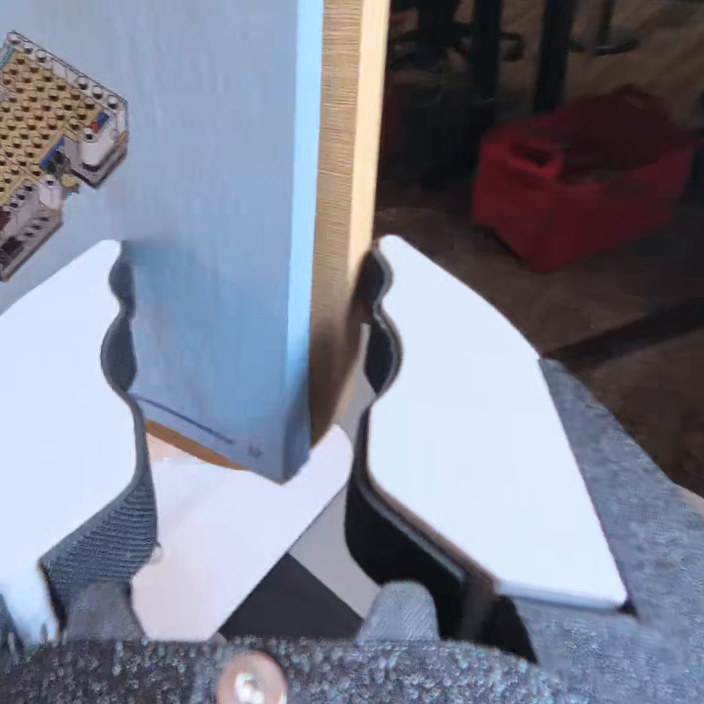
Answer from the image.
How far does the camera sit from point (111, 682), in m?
That's 0.051 metres.

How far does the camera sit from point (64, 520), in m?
That's 0.065 metres.

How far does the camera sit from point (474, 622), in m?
That's 0.072 metres.

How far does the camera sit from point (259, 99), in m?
That's 0.101 metres.

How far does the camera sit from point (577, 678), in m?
That's 0.063 metres.

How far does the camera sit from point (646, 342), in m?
That's 1.390 metres.

